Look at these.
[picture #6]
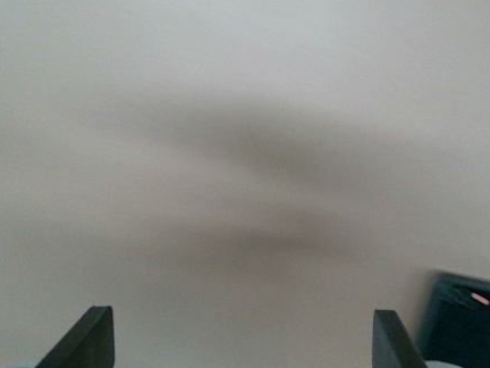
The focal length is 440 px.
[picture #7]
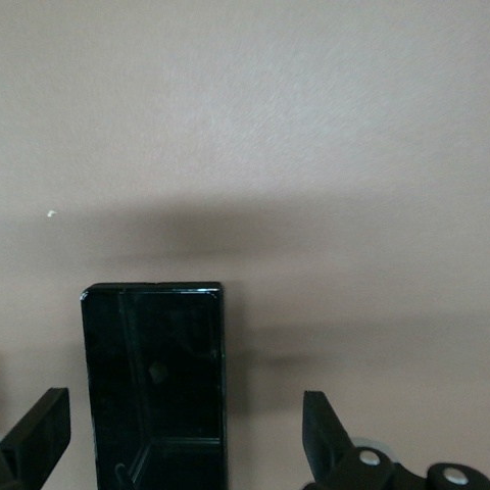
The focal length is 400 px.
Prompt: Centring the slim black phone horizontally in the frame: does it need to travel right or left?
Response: Right

